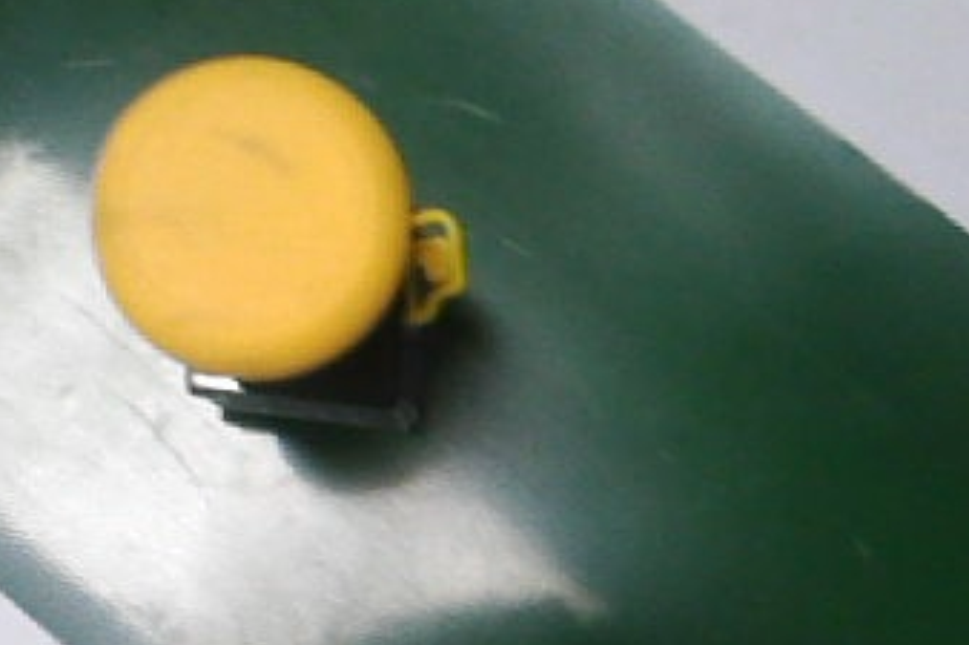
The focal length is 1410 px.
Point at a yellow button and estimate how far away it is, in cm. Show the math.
Pixel: (253, 187)
Opposite edges: (252, 58), (252, 379)
Span in pixels = 379 − 58 = 321 px
True span ≈ 3.8 cm
Depth = focal length × true span / span in pixels = 1410 × 3.8 / 321 = 16.7 cm
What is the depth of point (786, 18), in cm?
30.8
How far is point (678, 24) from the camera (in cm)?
23.8
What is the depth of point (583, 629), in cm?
22.7
